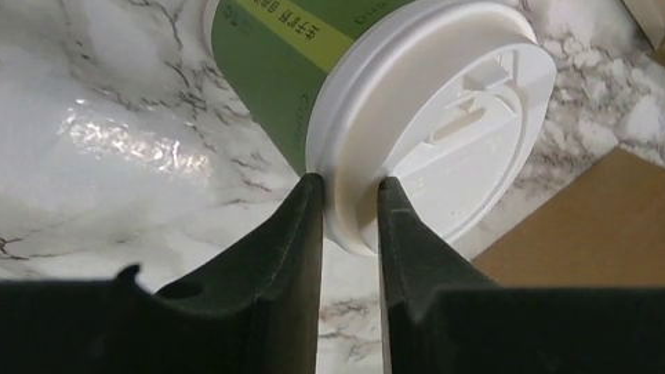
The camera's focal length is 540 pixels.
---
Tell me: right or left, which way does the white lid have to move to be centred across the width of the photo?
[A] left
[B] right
A
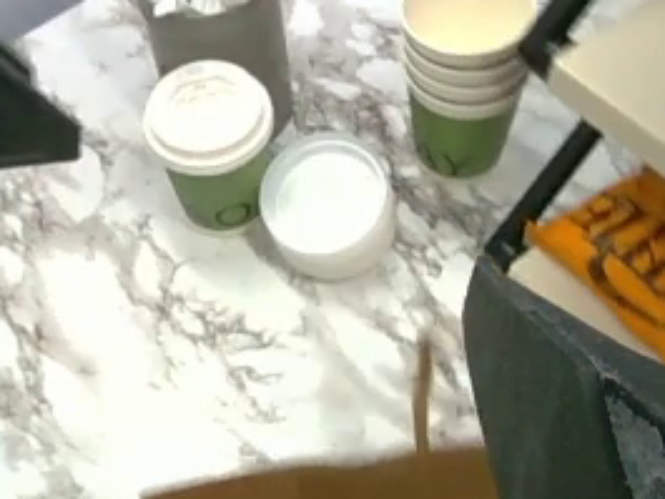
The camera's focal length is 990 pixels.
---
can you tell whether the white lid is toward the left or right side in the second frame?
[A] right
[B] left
B
